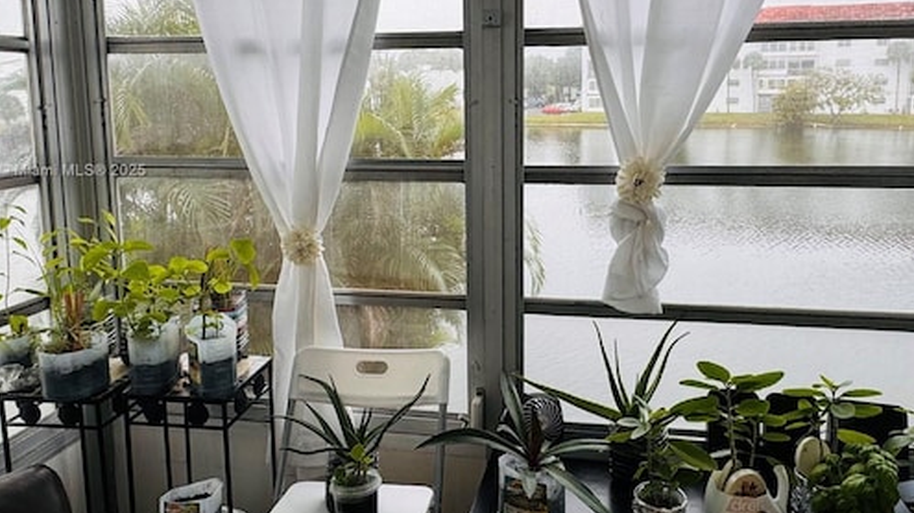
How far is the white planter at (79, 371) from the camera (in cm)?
182.2
